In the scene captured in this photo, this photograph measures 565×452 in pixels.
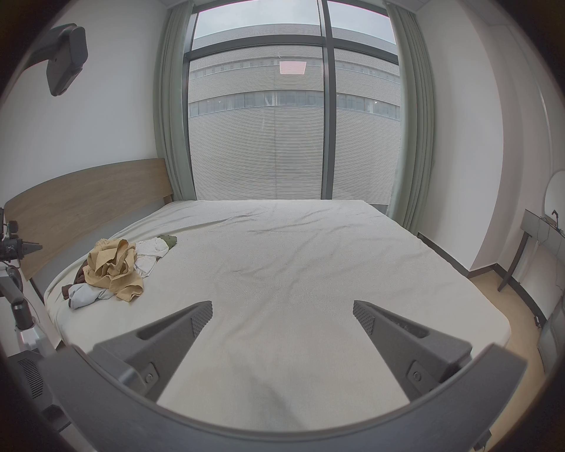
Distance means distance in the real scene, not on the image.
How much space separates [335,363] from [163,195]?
1731mm

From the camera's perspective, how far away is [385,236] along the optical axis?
713 millimetres

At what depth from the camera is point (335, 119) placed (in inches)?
43.98

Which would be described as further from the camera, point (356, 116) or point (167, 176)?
point (167, 176)

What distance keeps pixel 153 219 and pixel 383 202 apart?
2096 mm

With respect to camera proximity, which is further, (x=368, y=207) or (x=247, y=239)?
(x=368, y=207)

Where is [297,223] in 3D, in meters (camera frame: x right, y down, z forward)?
(0.089, -0.020, 0.871)

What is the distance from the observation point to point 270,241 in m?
0.685

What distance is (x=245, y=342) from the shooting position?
0.280 meters

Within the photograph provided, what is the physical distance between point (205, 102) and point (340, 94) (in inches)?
51.11

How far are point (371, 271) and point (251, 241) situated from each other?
507 mm

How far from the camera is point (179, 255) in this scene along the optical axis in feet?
1.883

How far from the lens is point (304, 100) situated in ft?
3.850

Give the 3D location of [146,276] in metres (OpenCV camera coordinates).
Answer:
(-0.515, 0.188, 0.442)

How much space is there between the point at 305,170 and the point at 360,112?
77.3 centimetres

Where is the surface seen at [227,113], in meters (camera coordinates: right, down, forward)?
(-0.523, -1.095, 1.214)

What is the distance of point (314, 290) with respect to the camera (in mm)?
421

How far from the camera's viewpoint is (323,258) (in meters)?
0.561

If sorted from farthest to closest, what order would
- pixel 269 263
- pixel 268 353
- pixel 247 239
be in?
1. pixel 247 239
2. pixel 269 263
3. pixel 268 353

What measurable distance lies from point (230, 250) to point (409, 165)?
1.640 meters

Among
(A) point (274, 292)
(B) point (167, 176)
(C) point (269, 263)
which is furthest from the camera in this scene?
(B) point (167, 176)

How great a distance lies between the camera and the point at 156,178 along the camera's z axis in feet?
3.784

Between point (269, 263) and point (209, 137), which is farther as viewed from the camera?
point (209, 137)
